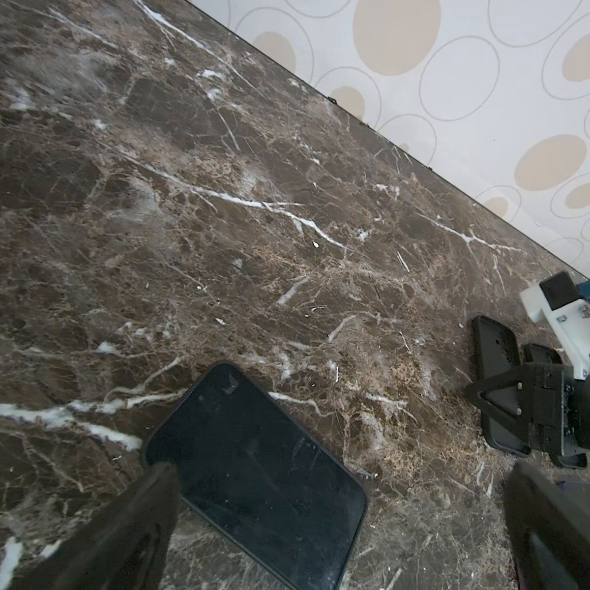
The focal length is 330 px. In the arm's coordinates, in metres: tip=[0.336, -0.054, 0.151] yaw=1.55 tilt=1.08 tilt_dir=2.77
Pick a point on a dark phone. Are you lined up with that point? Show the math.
Dark phone: at (270, 488)
Where the gripper would land if lowered straight down: (209, 491)
Offset right in the picture: about 0.037 m
Offset up in the picture: about 0.002 m
Picture right, in the arm's axes = (cos(yaw), sin(yaw)) = (cos(1.55), sin(1.55)) = (0.021, 1.000)
Picture up, in the arm's axes = (-sin(yaw), cos(yaw)) = (-1.000, 0.021)
Move = offset right * picture right + offset up * picture up = 0.037 * (0.021, 1.000) + 0.002 * (-1.000, 0.021) = (-0.001, 0.037) m
Target = tip + move = (0.336, -0.054) + (-0.001, 0.037) = (0.335, -0.017) m
Length of the move = sqrt((-0.001)^2 + 0.037^2) = 0.037 m
Lined up (within 0.02 m)? 0.037 >= 0.02, so no
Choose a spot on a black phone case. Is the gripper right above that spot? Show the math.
Black phone case: at (221, 363)
Where the gripper would land if lowered straight down: (209, 491)
Offset right in the picture: about -0.006 m, ignoring height (the point only appears right of the landing spot because of the viewpoint)
Offset up in the picture: about 0.069 m
Picture right, in the arm's axes = (cos(yaw), sin(yaw)) = (cos(1.55), sin(1.55)) = (0.021, 1.000)
Picture up, in the arm's axes = (-sin(yaw), cos(yaw)) = (-1.000, 0.021)
Move = offset right * picture right + offset up * picture up = -0.006 * (0.021, 1.000) + 0.069 * (-1.000, 0.021) = (-0.069, -0.005) m
Target = tip + move = (0.336, -0.054) + (-0.069, -0.005) = (0.267, -0.059) m
Length of the move = sqrt((-0.069)^2 + (-0.005)^2) = 0.069 m
Lined up (within 0.02 m)? 0.069 >= 0.02, so no
